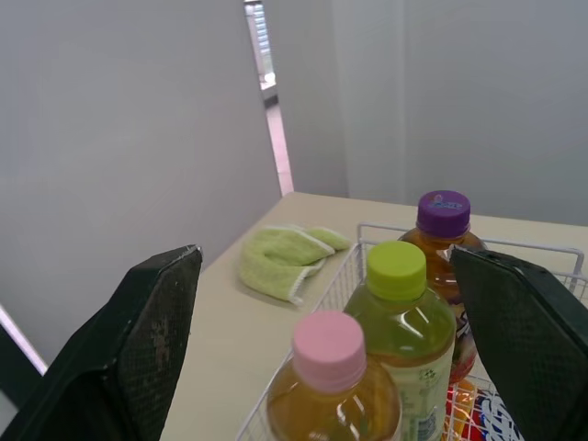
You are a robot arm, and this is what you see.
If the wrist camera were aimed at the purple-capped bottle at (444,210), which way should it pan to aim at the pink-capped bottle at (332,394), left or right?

left

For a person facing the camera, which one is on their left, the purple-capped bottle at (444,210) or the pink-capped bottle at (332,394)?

the purple-capped bottle

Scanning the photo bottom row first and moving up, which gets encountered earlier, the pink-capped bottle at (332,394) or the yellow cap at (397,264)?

the pink-capped bottle

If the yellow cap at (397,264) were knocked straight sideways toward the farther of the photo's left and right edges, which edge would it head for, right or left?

left

